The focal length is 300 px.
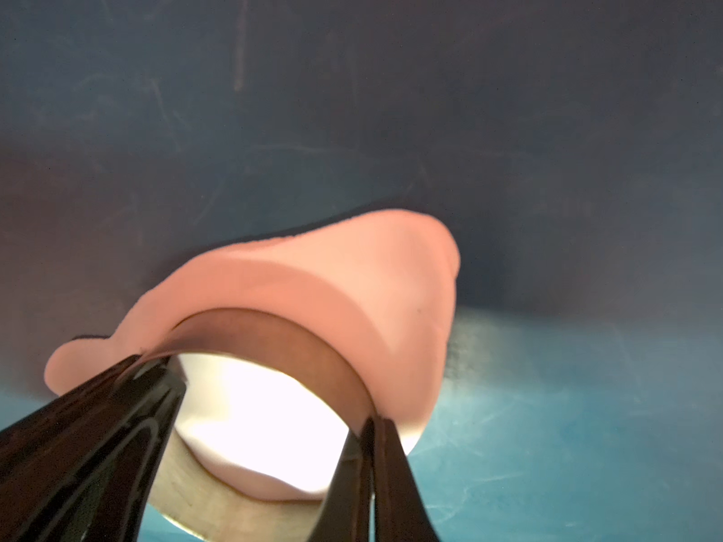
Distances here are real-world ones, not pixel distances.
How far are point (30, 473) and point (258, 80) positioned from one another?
102 mm

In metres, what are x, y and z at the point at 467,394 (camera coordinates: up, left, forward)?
(-0.038, -0.035, 0.101)

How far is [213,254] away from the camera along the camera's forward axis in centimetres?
9.2

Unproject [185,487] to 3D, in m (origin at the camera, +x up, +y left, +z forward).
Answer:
(-0.076, 0.066, 0.118)

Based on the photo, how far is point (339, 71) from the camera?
7.0 centimetres

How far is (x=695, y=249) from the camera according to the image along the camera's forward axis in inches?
2.92

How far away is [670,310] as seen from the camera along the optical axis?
0.081 m

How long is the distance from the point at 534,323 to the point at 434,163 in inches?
2.07

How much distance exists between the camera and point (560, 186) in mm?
73

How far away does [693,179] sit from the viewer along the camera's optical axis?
6.8 cm

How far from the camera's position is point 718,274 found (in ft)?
0.248

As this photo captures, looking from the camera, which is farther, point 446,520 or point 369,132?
point 446,520

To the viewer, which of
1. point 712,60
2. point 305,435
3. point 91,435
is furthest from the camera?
point 305,435

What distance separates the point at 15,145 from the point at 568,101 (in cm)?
14.8

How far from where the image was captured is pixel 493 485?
0.381 feet

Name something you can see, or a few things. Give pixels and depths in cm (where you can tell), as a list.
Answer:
- metal ring (269,338)
- dumpling wrapper (263,412): 10.9 cm
- dough (339,281): 8.9 cm

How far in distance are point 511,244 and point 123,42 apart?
0.356ft

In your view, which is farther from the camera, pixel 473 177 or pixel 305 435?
pixel 305 435
